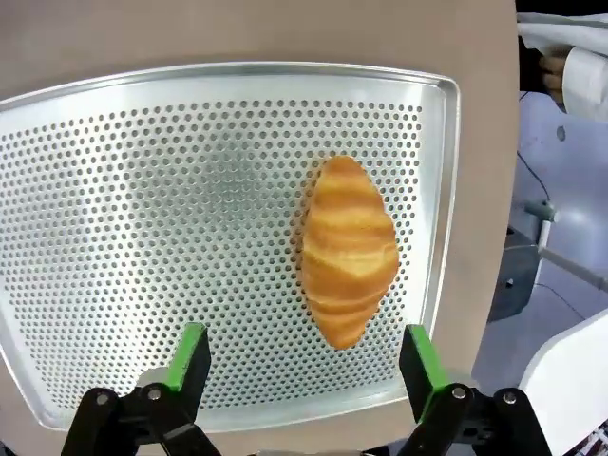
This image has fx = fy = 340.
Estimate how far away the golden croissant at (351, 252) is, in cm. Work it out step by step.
Physical span ≈ 6.4 cm
Endpoints: (302, 252), (397, 252)
Span in pixels = 397 − 302 = 95 px
Depth = focal length × physical span ÷ span in pixels = 340 × 6.4 ÷ 95 = 22.9 cm
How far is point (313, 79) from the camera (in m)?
0.217
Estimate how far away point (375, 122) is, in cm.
23.6
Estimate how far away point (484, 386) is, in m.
1.699
